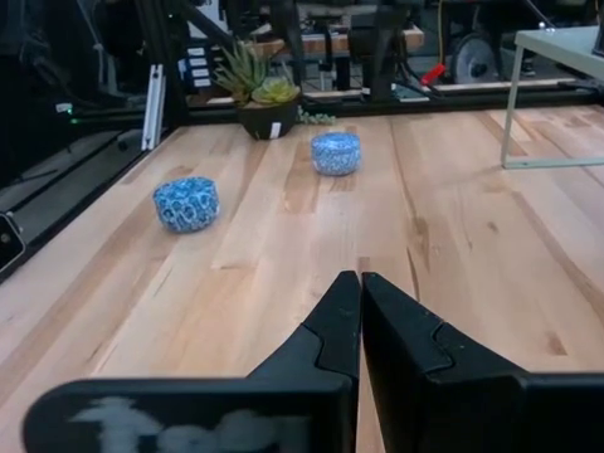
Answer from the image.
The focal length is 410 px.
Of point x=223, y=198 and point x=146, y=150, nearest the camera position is point x=223, y=198.
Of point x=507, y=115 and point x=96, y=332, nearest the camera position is point x=96, y=332.
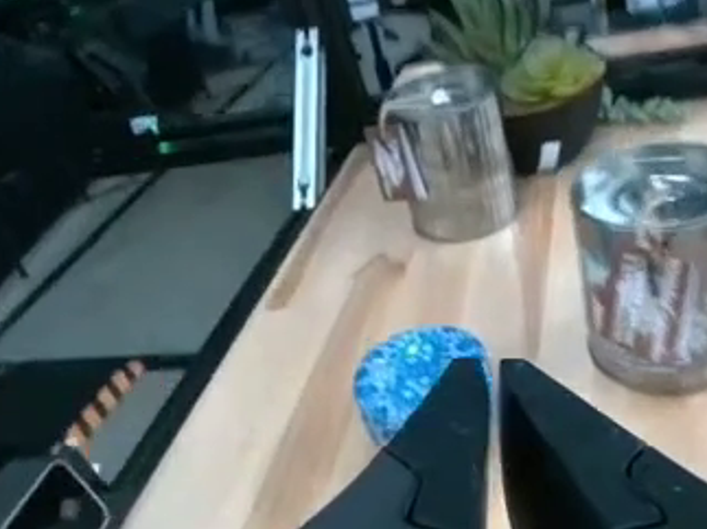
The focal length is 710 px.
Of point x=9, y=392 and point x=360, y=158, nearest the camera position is point x=360, y=158.
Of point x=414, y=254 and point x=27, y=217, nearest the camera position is point x=414, y=254.
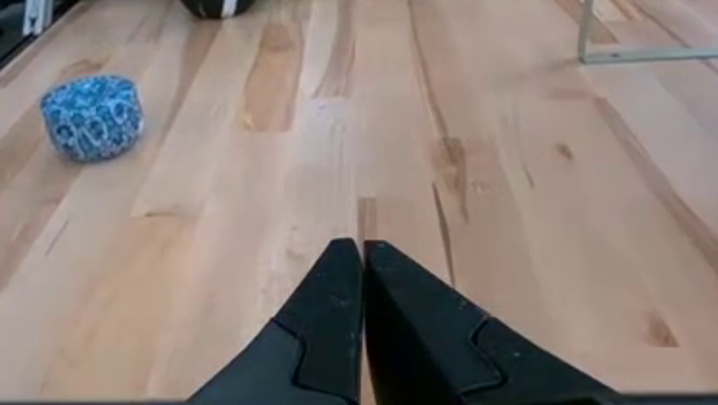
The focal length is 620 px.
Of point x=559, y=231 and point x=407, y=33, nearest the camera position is point x=559, y=231.
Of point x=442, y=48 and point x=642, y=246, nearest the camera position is point x=642, y=246.
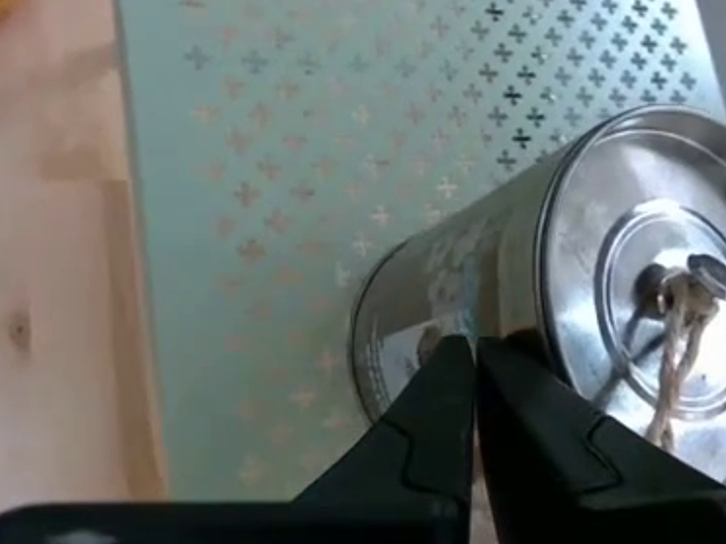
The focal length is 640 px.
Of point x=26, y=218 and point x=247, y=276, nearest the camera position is point x=247, y=276.
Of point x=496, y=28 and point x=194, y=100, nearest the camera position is point x=194, y=100.
